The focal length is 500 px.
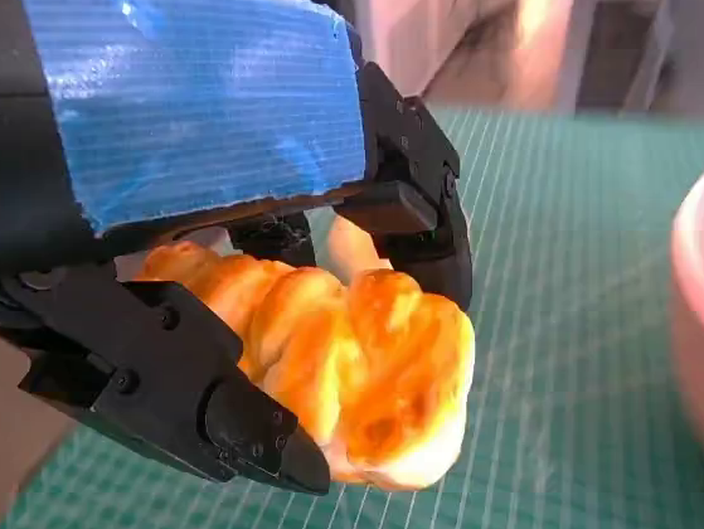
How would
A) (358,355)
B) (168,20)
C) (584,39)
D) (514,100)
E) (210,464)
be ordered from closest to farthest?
(168,20) < (210,464) < (358,355) < (584,39) < (514,100)

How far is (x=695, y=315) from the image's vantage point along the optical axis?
0.469 ft

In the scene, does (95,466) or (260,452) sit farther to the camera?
(95,466)

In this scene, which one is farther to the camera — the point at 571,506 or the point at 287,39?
the point at 571,506

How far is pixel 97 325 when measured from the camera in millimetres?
71

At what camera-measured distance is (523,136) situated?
406mm

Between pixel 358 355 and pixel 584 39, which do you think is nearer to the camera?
pixel 358 355

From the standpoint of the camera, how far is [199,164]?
6.8cm

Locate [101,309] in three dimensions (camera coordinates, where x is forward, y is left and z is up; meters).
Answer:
(0.071, 0.036, -0.006)

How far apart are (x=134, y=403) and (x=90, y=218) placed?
0.101 ft

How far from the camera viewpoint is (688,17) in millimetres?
844

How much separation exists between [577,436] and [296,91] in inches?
7.71

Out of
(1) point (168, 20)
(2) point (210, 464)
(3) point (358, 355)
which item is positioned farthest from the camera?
(3) point (358, 355)

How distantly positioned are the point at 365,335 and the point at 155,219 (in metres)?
0.063

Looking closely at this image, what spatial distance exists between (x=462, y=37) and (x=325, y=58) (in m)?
2.638

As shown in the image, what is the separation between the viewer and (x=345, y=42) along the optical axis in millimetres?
88

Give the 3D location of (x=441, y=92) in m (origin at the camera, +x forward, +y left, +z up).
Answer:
(2.023, -0.367, 0.704)

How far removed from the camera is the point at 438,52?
83.16 inches

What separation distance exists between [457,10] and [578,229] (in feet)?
7.256

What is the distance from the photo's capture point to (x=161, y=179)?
6.4cm

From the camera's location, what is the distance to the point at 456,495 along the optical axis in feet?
0.640

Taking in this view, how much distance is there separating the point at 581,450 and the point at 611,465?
0.012 metres

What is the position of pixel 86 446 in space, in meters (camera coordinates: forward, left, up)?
(0.227, 0.123, -0.084)
